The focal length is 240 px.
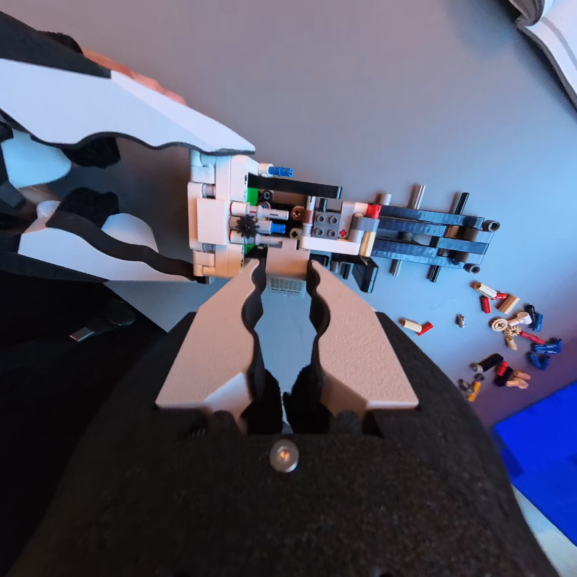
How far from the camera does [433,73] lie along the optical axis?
6.18 inches

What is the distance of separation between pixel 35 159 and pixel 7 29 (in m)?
0.056

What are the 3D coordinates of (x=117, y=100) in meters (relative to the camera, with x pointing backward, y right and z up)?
(-0.100, -0.070, 0.077)

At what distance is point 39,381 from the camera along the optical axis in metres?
0.165

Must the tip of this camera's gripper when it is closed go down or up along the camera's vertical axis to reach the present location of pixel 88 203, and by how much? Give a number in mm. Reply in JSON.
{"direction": "up", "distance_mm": 36}

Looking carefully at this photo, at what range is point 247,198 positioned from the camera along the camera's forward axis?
0.457 feet

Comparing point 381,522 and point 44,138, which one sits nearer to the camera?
point 381,522

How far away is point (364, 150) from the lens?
176 millimetres

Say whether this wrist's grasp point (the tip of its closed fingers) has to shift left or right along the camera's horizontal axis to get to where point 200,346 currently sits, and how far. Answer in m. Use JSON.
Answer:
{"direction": "left", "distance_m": 0.028}

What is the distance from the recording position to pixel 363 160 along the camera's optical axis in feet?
0.586

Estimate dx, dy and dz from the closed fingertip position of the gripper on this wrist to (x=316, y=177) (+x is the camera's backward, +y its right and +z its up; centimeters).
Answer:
(-3.3, 2.2, 7.0)

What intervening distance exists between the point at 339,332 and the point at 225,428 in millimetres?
46

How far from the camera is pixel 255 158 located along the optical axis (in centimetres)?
18.3

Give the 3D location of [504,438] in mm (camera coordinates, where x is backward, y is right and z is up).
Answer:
(-247, 220, -152)

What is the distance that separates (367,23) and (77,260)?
0.735 feet

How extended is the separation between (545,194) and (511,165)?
3.6cm

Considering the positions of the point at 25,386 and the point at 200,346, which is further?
the point at 25,386

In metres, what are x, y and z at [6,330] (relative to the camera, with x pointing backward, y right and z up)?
(-0.162, -0.189, -0.028)

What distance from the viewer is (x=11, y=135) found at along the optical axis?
0.337 feet

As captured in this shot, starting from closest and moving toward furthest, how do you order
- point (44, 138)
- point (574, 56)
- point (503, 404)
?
point (44, 138) → point (574, 56) → point (503, 404)

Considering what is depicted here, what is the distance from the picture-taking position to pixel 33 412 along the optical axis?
0.155 m

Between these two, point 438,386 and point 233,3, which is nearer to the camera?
point 438,386

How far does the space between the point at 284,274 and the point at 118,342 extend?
18.3 cm

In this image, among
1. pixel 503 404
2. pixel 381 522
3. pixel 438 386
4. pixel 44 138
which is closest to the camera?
pixel 381 522

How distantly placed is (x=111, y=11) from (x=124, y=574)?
0.878 feet

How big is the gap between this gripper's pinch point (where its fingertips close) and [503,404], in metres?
0.281

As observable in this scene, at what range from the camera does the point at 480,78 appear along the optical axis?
0.156 meters
